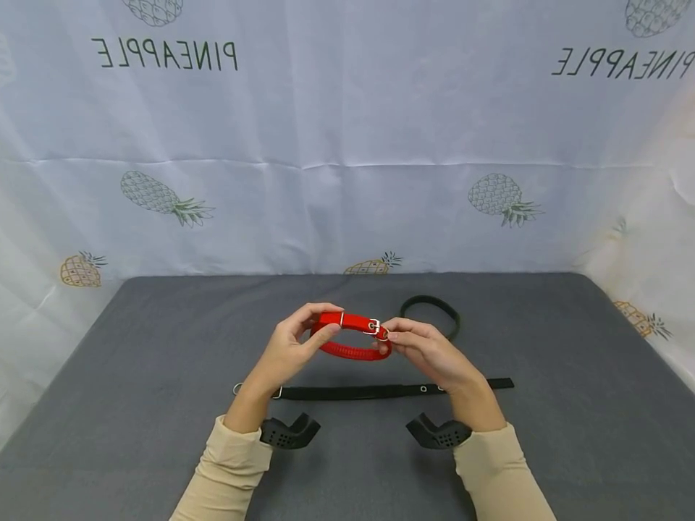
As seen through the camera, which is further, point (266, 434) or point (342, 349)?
point (342, 349)

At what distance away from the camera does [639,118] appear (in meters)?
0.50

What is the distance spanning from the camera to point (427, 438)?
364mm

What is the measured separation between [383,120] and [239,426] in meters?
0.48

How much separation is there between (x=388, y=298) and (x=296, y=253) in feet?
0.70

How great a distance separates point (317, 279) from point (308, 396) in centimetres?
28.6

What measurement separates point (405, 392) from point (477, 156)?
1.438 feet

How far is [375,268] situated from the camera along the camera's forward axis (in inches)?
28.27

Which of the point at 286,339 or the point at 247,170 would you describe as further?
the point at 247,170

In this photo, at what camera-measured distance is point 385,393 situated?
0.51 metres

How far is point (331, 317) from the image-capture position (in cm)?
39.9

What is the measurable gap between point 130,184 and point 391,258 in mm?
501

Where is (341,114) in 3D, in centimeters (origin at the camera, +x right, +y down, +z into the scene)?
(-0.9, -23.4, 48.0)

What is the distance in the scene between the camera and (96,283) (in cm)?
72.3

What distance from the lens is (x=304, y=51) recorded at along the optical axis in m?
0.42

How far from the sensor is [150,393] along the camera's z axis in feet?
1.66

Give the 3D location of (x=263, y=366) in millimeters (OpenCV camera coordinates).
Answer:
(-93, 131, 368)

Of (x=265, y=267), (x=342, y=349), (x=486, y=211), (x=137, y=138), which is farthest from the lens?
(x=265, y=267)

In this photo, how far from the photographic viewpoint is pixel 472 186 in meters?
0.60

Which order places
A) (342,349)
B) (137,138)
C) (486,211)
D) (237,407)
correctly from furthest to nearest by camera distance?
(486,211) > (137,138) > (342,349) > (237,407)

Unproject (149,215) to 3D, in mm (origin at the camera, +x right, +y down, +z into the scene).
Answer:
(-363, -92, 603)

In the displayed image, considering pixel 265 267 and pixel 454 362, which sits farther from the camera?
pixel 265 267

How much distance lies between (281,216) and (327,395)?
347mm
